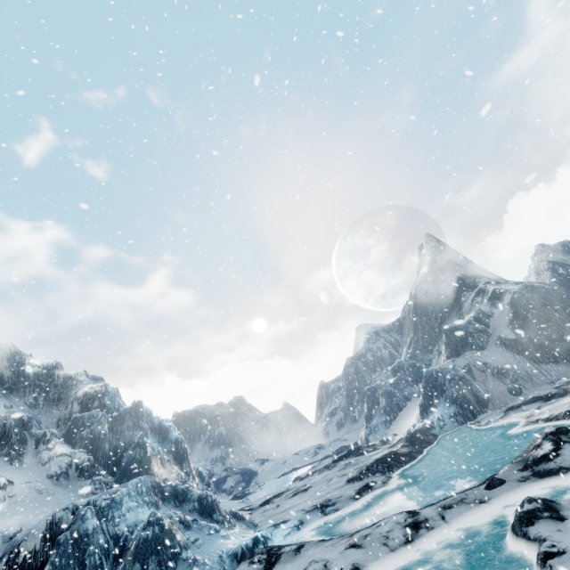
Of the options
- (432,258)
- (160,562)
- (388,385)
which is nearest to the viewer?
(160,562)

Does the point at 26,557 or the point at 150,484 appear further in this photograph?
the point at 150,484

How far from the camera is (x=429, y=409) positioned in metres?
31.4

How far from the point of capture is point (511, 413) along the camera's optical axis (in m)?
22.2

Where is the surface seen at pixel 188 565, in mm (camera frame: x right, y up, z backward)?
(-4281, -12408, -12625)

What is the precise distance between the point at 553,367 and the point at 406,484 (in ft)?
75.8

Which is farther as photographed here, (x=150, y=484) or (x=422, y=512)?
(x=150, y=484)

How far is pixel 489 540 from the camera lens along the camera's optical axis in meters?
7.91

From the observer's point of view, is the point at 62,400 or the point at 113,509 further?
the point at 62,400

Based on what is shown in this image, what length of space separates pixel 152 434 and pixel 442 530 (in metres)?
33.7

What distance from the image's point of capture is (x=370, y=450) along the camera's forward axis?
30.4 meters

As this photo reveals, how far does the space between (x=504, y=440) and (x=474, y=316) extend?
26.8 meters

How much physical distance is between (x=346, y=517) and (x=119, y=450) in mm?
25955

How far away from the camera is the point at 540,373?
91.4ft

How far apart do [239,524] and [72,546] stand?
887cm

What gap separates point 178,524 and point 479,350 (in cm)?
3629

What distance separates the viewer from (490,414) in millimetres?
24844

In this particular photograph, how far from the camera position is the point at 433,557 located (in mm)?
8078

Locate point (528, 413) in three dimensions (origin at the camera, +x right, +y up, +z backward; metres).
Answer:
(17.03, -9.00, -19.92)

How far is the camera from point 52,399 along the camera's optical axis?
3516cm

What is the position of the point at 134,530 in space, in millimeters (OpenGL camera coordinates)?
(-7656, -12517, -14539)

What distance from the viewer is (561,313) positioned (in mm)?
31047

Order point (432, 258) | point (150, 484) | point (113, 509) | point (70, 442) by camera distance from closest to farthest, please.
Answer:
point (113, 509) < point (150, 484) < point (70, 442) < point (432, 258)
